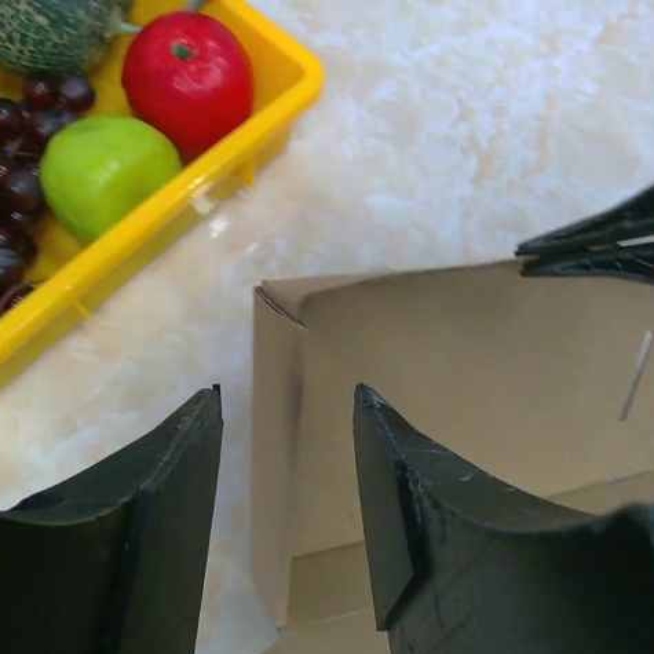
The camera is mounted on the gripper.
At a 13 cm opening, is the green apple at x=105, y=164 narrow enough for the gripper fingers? yes
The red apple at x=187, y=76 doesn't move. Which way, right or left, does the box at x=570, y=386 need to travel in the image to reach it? left
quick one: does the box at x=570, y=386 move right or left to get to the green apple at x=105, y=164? left
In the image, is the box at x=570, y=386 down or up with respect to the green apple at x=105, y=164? down
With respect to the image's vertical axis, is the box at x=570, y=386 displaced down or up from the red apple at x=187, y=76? down
